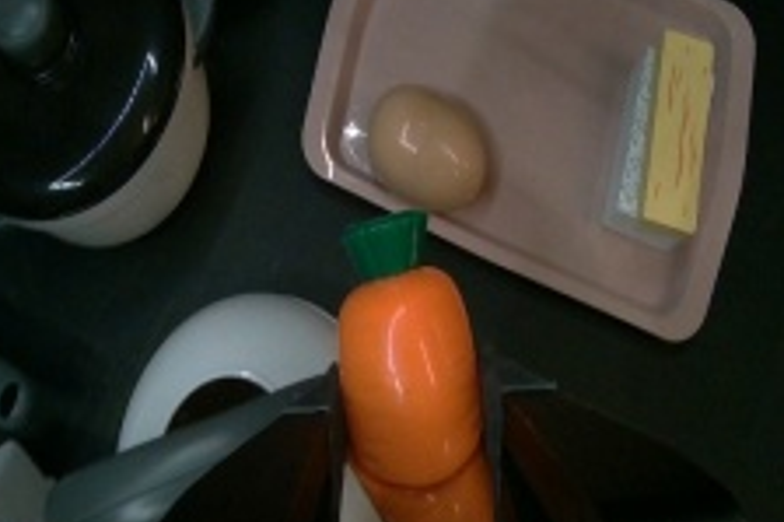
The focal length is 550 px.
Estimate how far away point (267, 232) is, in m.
0.286
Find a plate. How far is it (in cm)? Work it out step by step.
Position in the image: (540, 61)
Edges: (330, 10), (741, 190)
Apparent span = sqrt((741 - 330)^2 + (190 - 10)^2) = 449 px
Physical span ≈ 23.3 cm
Depth = focal length * physical span / apparent span = 550 * 23.3 / 449 = 28.5 cm
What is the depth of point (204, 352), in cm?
21.4
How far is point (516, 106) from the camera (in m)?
0.306
